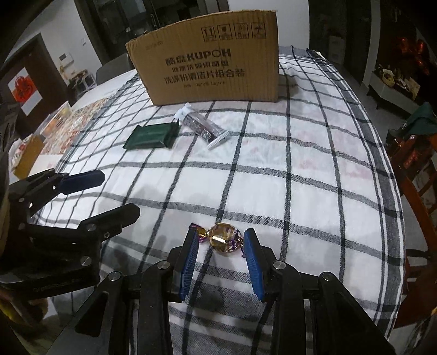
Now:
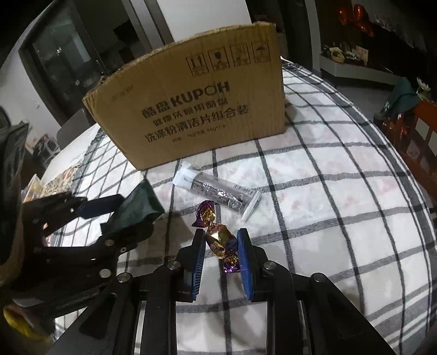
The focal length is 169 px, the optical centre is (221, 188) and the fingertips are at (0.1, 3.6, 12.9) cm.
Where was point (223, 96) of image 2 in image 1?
[225, 59]
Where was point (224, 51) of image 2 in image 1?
[229, 27]
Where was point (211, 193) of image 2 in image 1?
[193, 125]
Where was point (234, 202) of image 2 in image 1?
[205, 132]
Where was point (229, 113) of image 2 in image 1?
[229, 73]
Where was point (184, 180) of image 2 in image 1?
[181, 114]
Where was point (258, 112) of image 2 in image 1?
[253, 78]
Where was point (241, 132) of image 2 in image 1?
[237, 92]
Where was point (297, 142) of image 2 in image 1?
[283, 111]
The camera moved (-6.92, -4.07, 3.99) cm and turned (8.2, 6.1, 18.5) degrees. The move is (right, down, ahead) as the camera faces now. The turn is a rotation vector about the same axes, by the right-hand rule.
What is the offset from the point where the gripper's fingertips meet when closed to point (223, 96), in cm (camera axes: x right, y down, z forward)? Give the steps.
Match in image 1: (225, 59)
Lens distortion: too large to triangulate
Depth ~ 16.4 cm
Right of the camera ~ 0.2 cm
Down from the camera ~ -10.0 cm
From the fingertips = (right, down, depth) - fingertips = (0.2, -10.0, 16.4) - (0.1, 3.6, 12.9) = (0.1, -13.6, 3.5) cm
Would closing now pinch that exact spot? no
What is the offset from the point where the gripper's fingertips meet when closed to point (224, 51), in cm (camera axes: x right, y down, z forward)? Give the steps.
Match in image 1: (229, 27)
Lens distortion: too large to triangulate
Depth ~ 12.1 cm
Right of the camera ~ 0.3 cm
Down from the camera ~ -12.9 cm
From the fingertips = (right, down, depth) - fingertips = (0.3, -12.9, 12.1) - (0.1, 3.6, 12.9) = (0.2, -16.5, -0.8) cm
Would closing now pinch that exact spot? no
